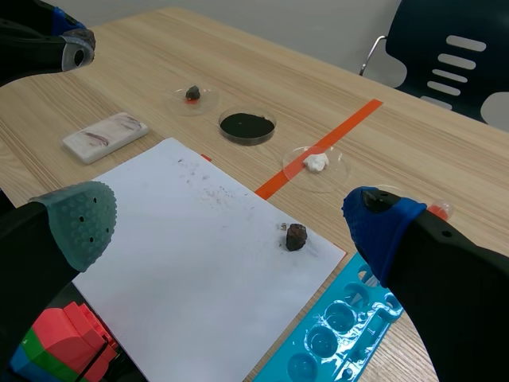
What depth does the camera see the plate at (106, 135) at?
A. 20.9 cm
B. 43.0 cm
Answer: B. 43.0 cm
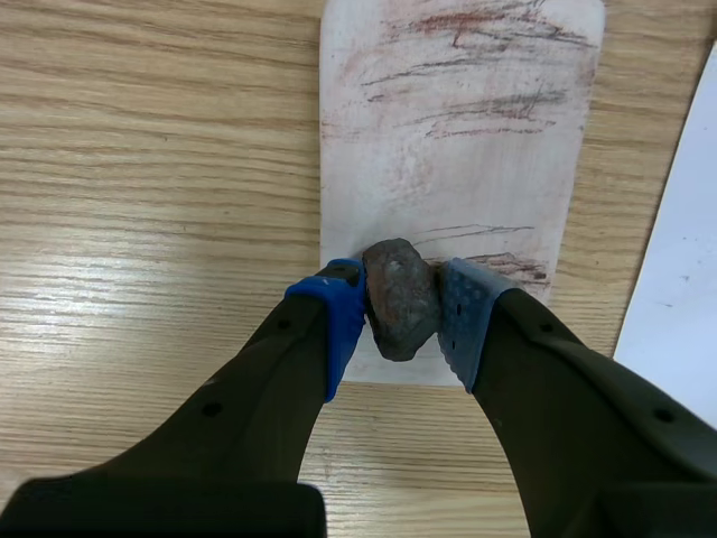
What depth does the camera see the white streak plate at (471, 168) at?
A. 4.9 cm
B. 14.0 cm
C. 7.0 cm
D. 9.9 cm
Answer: D. 9.9 cm
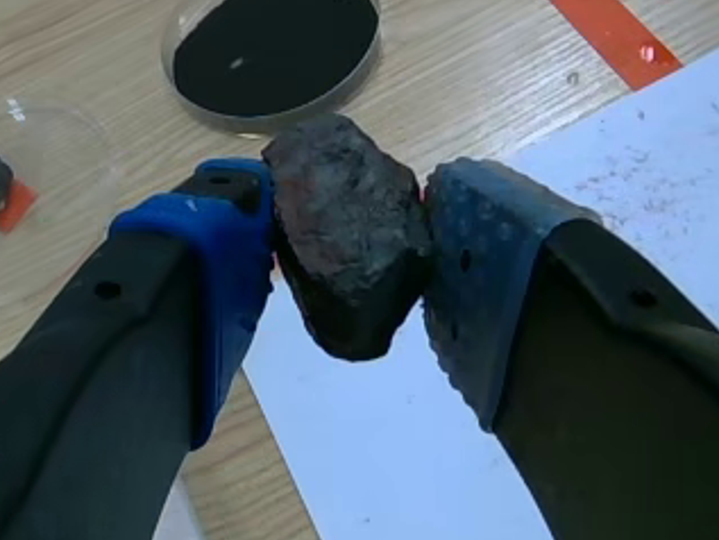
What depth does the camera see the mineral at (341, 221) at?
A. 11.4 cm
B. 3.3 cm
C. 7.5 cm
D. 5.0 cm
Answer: A. 11.4 cm
